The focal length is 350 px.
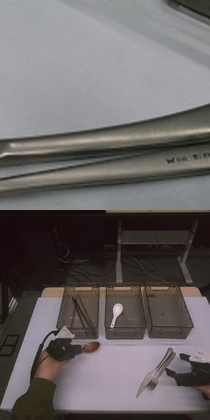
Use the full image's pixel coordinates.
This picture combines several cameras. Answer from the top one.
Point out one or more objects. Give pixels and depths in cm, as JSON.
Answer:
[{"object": "knife", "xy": [113, 137], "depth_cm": 14.8}]

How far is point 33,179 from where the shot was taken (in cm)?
13.3

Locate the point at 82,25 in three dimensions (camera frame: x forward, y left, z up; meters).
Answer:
(0.201, 0.013, 0.045)

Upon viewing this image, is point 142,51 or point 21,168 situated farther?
point 142,51

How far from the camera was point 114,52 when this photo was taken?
186 millimetres

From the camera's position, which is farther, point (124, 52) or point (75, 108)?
point (124, 52)

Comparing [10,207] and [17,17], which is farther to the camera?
[17,17]

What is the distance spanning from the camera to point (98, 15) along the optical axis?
206mm

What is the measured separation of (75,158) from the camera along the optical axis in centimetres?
14.5

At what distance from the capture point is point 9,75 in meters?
0.174

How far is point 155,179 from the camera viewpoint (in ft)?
0.460

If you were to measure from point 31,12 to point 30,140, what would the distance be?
0.094 metres

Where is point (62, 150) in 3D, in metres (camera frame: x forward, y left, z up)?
(0.143, 0.018, -0.019)

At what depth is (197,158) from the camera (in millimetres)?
144

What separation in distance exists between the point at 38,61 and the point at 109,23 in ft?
0.159

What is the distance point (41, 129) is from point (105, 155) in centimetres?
3.1

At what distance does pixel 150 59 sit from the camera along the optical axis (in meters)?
0.184
